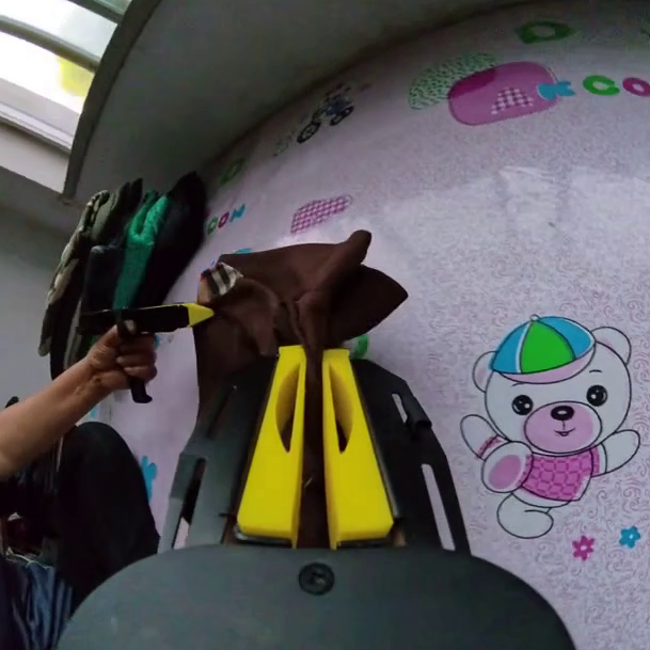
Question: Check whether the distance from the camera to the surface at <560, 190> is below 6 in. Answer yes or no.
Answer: no

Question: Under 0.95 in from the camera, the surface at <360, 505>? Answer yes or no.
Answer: no

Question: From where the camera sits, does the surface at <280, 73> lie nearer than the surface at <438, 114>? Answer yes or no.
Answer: no

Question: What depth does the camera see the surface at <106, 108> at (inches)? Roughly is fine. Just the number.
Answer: 26

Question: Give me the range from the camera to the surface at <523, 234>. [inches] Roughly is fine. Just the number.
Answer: 9

